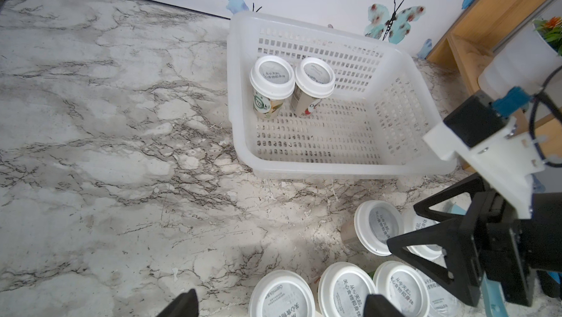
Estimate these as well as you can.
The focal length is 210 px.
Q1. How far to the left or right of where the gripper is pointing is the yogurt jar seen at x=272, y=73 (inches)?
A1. 0.5 in left

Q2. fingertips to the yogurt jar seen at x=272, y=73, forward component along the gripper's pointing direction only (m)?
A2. About 0.313 m

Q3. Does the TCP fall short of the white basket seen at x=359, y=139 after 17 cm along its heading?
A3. Yep

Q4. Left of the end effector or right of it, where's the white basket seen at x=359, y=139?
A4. Right

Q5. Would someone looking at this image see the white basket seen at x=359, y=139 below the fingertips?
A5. Nope

